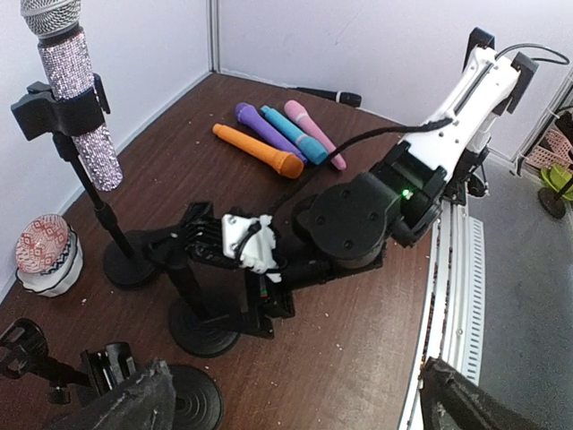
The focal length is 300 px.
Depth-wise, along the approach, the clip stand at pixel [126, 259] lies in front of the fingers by 314mm.
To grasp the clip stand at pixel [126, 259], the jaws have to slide left.
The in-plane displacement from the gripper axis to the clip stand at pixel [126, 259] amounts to 281mm to the left and 148mm down.
